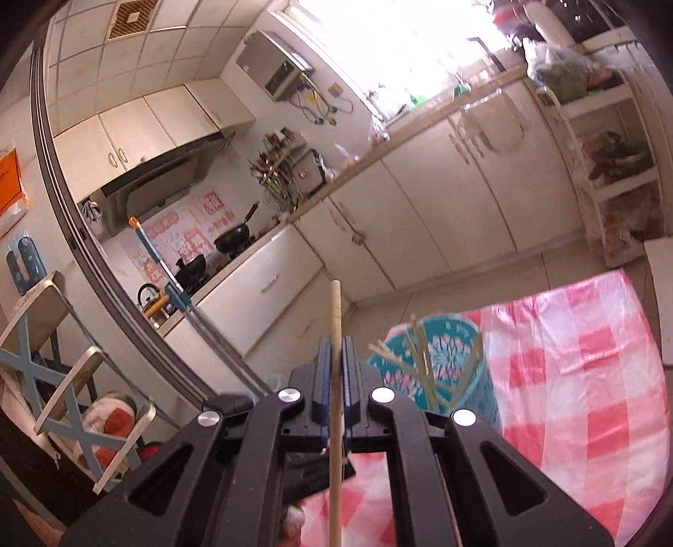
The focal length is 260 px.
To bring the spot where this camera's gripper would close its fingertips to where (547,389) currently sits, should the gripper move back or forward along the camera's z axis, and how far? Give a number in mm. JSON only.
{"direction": "forward", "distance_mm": 86}

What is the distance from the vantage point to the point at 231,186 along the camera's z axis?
1927 millimetres

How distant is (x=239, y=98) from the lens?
167.6cm

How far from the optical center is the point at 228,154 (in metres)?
1.94

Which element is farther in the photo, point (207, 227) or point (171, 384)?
point (207, 227)

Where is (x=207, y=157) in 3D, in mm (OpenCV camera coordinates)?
(-913, -878, 1521)

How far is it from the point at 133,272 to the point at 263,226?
3.626 feet

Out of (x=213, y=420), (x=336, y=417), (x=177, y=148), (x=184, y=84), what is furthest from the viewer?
(x=184, y=84)

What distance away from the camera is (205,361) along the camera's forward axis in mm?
1050

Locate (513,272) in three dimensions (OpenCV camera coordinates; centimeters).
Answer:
(81.1, -4.1, 98.1)

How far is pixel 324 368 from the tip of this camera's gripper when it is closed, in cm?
3.3

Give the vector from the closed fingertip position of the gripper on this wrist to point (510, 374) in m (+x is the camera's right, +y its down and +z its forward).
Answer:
(0.235, 0.088, 0.146)

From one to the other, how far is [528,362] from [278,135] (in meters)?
1.97

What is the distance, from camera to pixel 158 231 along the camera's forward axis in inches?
58.04

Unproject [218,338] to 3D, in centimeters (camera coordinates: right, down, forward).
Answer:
(-32.1, 15.6, 64.6)

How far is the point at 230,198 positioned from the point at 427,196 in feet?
5.10

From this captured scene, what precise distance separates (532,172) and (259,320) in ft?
4.59

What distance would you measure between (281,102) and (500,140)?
156.6cm

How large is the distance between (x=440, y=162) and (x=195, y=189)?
1742 millimetres

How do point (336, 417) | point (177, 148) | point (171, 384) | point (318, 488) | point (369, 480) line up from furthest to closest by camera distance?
point (177, 148) → point (171, 384) → point (369, 480) → point (318, 488) → point (336, 417)

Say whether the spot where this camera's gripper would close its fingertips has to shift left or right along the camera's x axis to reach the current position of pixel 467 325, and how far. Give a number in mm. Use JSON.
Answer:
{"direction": "right", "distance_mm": 120}

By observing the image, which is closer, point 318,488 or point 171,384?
point 318,488

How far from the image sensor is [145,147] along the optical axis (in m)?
1.12

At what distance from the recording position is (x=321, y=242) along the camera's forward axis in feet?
5.03

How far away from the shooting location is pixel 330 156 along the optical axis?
4.728 ft

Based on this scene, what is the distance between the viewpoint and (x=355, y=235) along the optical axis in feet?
4.43

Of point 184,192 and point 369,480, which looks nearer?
point 369,480
